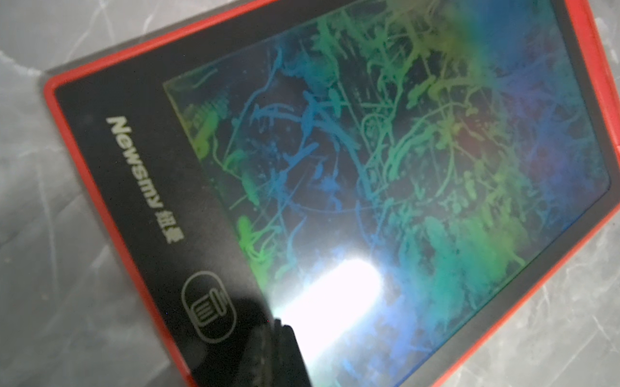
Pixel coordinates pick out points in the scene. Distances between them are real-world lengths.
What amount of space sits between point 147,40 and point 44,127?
0.035 m

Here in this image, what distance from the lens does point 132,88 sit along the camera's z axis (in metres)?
0.083

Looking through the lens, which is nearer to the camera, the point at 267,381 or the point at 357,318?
the point at 267,381

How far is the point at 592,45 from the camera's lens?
0.529ft

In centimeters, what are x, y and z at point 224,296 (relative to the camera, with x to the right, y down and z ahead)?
(-2.6, 2.8, 9.7)

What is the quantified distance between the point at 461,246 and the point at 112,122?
128mm

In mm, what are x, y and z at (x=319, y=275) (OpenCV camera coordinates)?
(2, 24, 108)

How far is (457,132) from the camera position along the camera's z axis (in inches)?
5.12

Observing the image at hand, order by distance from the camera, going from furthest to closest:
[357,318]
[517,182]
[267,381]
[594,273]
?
1. [594,273]
2. [517,182]
3. [357,318]
4. [267,381]

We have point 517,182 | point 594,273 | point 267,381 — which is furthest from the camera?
point 594,273

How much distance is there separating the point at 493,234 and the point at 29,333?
0.158 metres

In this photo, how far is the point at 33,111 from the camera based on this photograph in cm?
7.6

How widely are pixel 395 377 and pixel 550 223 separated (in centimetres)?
9.4

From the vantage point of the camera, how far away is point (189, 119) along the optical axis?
0.295 feet

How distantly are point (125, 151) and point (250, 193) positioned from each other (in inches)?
1.45

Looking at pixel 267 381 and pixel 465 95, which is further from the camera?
pixel 465 95

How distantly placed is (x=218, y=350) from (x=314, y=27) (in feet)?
0.326

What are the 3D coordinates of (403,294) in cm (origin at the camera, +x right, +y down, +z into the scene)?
(3.3, 3.3, 12.3)

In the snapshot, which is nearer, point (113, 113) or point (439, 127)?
point (113, 113)

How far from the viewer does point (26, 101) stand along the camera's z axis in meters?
0.076

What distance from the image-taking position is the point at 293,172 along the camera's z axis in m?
0.103

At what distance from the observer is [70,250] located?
8.3 centimetres

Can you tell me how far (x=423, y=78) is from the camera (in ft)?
0.402
